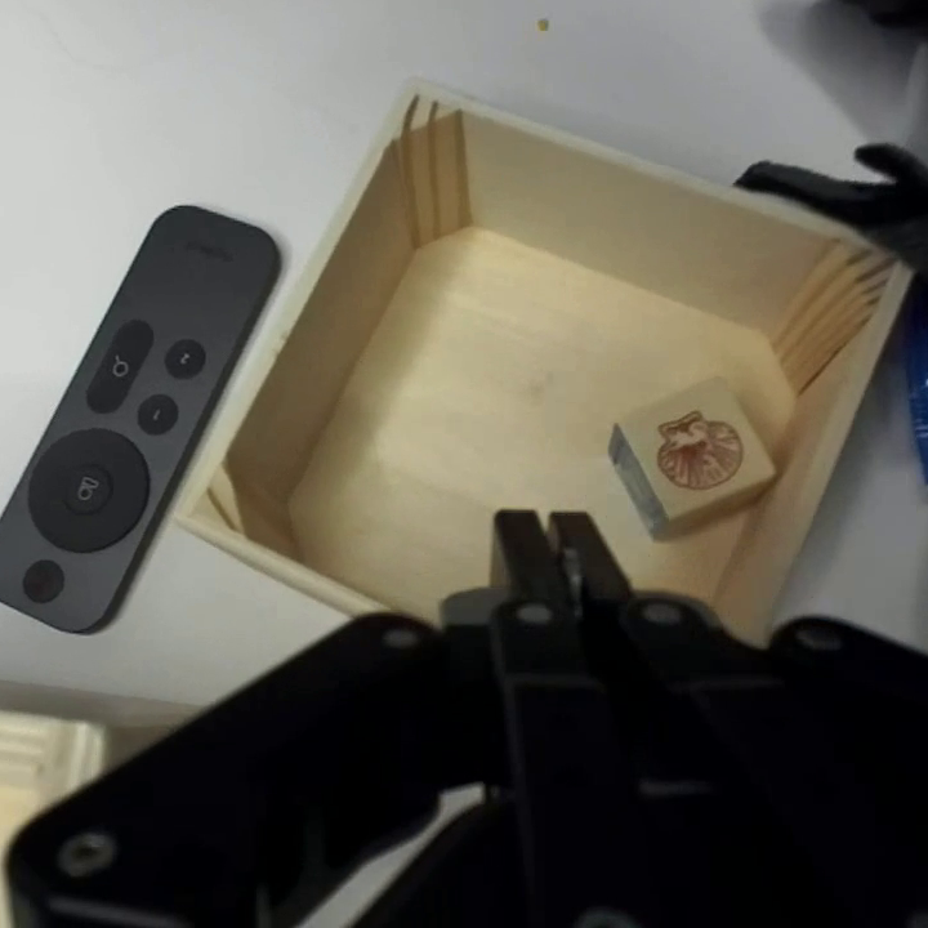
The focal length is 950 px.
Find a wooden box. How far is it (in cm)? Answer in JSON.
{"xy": [545, 281], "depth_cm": 28.9}
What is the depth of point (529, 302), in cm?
28.8
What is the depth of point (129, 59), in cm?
33.5
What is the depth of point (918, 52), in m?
0.293
